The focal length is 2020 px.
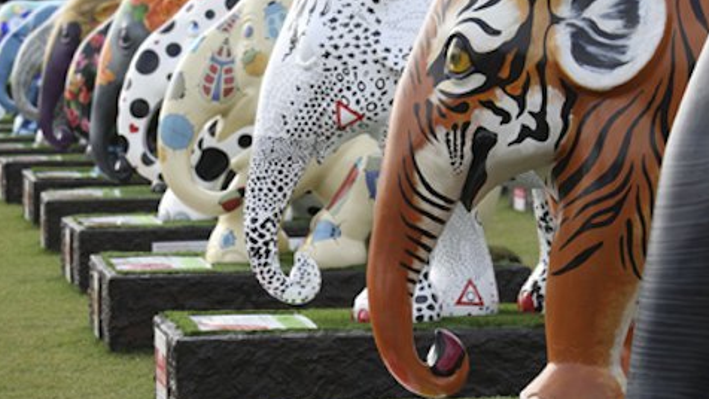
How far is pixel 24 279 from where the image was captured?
34.0 ft

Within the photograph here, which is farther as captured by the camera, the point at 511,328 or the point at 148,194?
the point at 148,194

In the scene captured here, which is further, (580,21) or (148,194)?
(148,194)

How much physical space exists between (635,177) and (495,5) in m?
0.52

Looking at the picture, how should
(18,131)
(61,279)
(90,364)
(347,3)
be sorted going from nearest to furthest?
(347,3), (90,364), (61,279), (18,131)

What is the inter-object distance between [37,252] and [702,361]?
9307mm

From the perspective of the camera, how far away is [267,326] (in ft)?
20.9

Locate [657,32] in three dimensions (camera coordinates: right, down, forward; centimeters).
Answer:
(70, -39, 467)

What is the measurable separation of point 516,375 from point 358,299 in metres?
0.58

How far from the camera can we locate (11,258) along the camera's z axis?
11.3 metres

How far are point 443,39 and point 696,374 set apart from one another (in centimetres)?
225

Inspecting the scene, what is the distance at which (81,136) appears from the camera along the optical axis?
12.3m

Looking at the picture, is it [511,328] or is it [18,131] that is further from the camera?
[18,131]

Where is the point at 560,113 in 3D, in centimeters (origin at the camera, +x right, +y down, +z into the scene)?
(48, -20, 471)

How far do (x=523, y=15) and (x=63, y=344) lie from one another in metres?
3.89

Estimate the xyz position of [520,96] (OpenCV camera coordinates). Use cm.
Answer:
(39, -24, 470)

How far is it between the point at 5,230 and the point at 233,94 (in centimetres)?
566

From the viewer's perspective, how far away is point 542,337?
6.28 meters

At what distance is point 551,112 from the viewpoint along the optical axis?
4702 mm

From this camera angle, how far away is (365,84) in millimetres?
6164

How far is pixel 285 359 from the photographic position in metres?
6.16

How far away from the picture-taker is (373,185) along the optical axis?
24.0ft

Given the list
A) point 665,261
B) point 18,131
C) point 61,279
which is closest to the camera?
point 665,261
